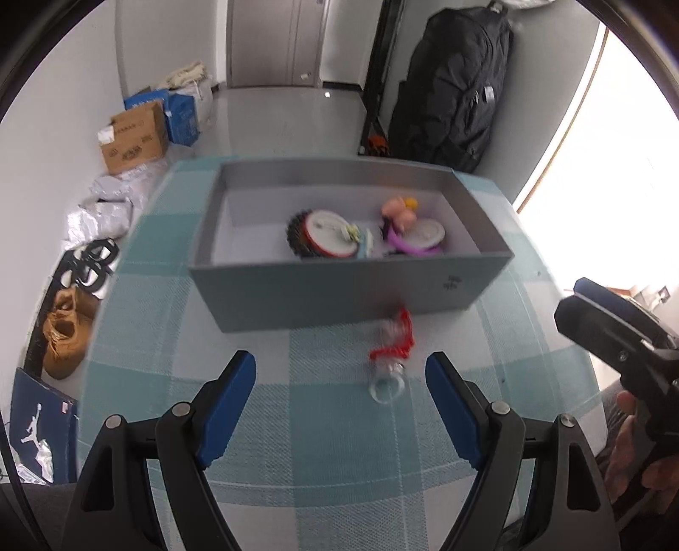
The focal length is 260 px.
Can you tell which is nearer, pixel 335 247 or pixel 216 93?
pixel 335 247

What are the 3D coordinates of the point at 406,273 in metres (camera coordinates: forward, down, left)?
(0.129, -0.008, -0.034)

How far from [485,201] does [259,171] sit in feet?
0.894

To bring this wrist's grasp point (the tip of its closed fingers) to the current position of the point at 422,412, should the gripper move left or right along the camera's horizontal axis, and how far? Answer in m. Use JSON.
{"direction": "right", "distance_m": 0.050}

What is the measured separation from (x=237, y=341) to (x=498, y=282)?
8.65 inches

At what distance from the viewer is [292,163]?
166 millimetres

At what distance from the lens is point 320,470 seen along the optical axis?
0.114m

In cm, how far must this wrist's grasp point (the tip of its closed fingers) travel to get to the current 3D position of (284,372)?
3.6

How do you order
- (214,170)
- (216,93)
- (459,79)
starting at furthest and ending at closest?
1. (216,93)
2. (459,79)
3. (214,170)

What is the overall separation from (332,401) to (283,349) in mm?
42

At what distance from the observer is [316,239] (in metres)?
0.175

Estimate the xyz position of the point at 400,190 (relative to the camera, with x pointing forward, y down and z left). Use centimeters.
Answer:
(20.0, -8.1, -5.1)

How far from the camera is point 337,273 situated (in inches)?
4.71

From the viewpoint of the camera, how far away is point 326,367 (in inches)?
5.87

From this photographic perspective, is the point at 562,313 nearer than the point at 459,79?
Yes

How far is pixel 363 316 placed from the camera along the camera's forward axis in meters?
0.161

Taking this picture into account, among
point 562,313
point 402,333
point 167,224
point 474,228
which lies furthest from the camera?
point 167,224

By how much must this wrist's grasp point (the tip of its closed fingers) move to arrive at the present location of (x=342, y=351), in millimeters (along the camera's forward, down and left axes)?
(26, 3, -3)

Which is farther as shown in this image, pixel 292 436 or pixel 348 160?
pixel 348 160

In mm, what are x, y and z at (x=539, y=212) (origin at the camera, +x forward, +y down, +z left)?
(392, -153, -401)

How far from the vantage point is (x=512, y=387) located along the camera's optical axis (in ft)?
0.499

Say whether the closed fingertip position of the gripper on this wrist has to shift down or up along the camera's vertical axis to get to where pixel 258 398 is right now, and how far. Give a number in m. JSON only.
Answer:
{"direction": "down", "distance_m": 0.026}

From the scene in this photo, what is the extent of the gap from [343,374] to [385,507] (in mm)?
85

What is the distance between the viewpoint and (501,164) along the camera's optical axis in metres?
0.402

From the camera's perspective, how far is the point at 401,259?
0.393ft

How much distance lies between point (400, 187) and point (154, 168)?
3.243ft
